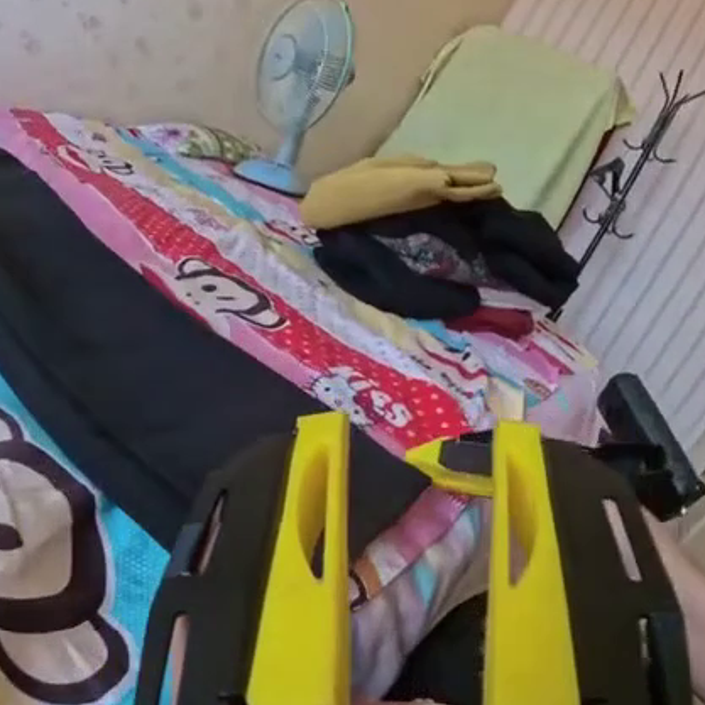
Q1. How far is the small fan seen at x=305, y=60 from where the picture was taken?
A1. about 4.4 ft

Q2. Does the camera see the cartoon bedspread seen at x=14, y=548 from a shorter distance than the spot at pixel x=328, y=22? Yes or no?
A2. yes

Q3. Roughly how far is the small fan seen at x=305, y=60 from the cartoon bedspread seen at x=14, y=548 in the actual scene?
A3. about 4.9 ft

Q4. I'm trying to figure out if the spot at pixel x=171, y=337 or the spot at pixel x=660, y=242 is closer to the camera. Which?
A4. the spot at pixel x=171, y=337

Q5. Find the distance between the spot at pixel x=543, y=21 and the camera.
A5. about 7.6 ft

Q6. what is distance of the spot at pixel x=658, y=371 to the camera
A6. about 7.0 ft

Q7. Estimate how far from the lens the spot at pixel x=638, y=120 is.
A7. about 6.9 ft

